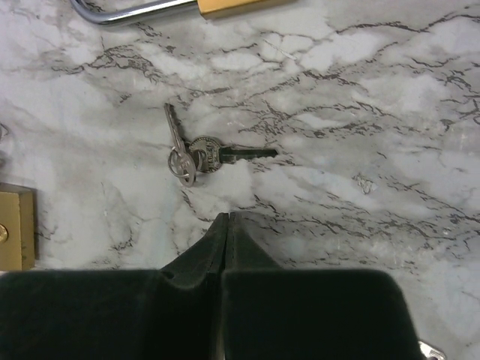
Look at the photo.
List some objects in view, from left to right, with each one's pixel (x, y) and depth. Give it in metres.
brass padlock: [16, 213], 0.169 m
silver key: [181, 163], 0.155 m
silver metal object: [208, 148], 0.152 m
silver key: [213, 154], 0.152 m

